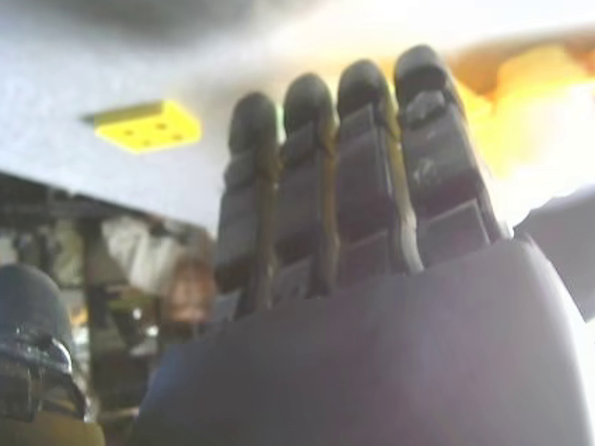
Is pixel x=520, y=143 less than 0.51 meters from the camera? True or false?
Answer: true
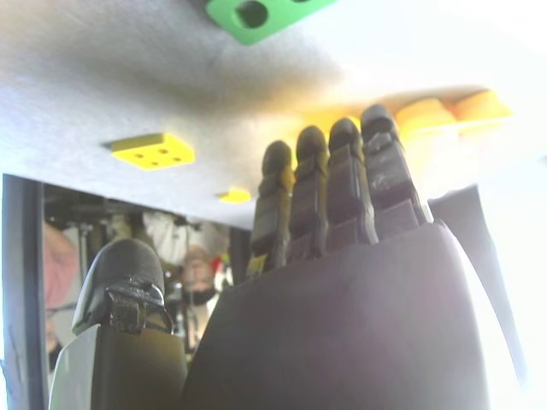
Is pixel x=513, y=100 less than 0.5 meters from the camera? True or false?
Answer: true
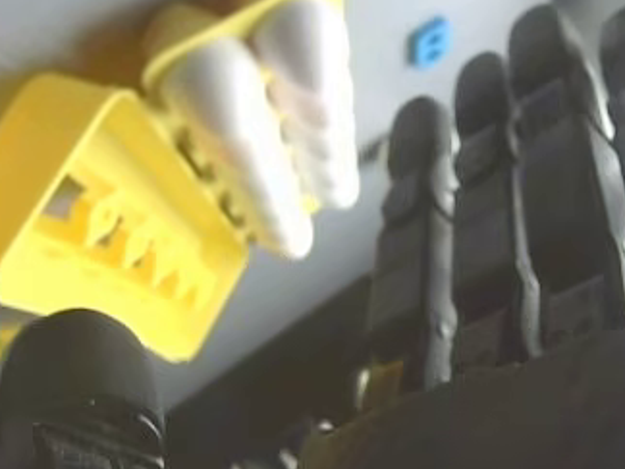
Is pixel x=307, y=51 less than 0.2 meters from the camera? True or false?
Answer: false
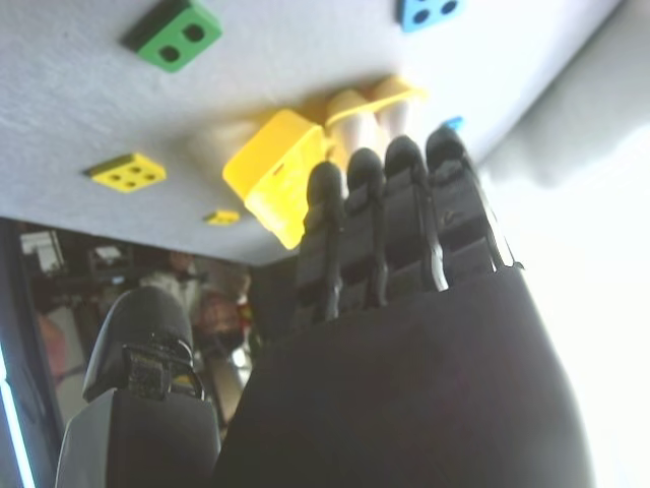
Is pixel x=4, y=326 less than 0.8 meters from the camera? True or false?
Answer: true
